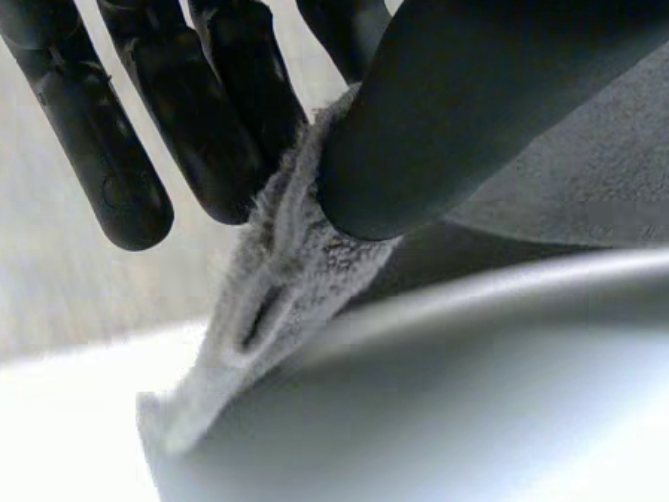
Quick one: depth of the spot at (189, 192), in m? About 0.567 m.
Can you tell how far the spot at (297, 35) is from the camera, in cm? About 57.2 cm.
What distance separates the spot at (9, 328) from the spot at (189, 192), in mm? About 214 mm.
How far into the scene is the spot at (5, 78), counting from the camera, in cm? About 50.5 cm.
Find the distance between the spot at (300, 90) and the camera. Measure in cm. About 58.3 cm.
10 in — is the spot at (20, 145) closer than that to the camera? Nope.
